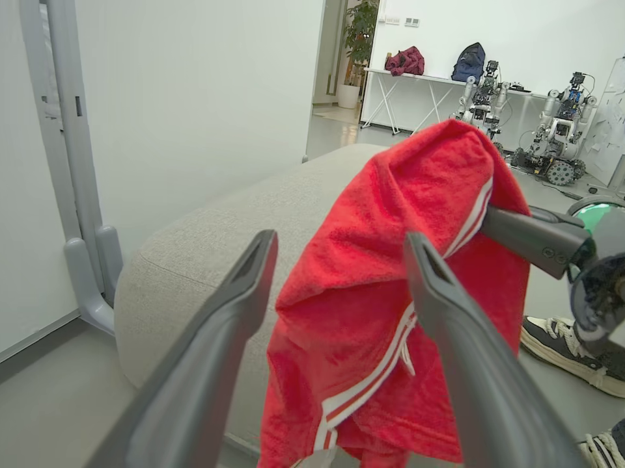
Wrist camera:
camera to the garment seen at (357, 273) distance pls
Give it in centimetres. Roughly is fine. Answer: 13 cm, roughly.
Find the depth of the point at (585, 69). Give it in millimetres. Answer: Depth: 2734 mm.
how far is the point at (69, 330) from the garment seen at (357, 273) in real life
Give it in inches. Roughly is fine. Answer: They're about 33 in apart.
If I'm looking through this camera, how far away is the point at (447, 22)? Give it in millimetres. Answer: Somewhere near 3247 mm.
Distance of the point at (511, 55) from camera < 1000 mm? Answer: no
